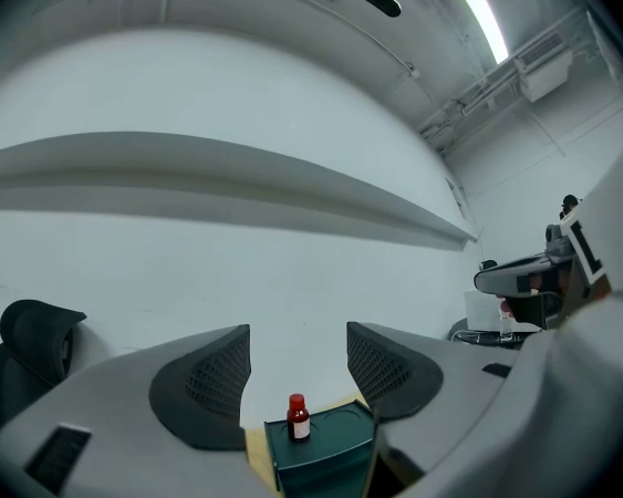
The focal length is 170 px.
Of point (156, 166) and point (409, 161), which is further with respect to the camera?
point (409, 161)

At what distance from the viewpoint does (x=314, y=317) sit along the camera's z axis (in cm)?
50.6

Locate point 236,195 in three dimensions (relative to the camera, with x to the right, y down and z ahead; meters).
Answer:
(-0.242, -0.173, 0.491)

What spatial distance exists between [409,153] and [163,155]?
150.8cm

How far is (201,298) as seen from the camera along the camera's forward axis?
1.202 feet

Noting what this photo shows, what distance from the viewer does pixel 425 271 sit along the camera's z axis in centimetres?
96.2

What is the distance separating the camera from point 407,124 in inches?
65.02

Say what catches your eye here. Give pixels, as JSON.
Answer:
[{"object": "box", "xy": [323, 466]}, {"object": "bottle", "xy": [297, 417]}]

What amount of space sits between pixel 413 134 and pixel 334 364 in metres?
2.333

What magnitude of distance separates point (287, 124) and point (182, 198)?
1.334ft

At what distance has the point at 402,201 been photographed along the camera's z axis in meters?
0.748

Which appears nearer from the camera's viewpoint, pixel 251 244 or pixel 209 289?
pixel 209 289

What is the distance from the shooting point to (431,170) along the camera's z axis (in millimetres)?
1311

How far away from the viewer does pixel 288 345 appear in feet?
1.436

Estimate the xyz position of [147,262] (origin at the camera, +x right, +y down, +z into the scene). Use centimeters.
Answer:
(-41.2, 4.0, 31.5)

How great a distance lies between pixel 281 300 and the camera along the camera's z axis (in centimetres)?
47.0

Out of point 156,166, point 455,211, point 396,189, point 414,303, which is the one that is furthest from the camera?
point 455,211

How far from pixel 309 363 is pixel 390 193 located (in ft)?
2.330
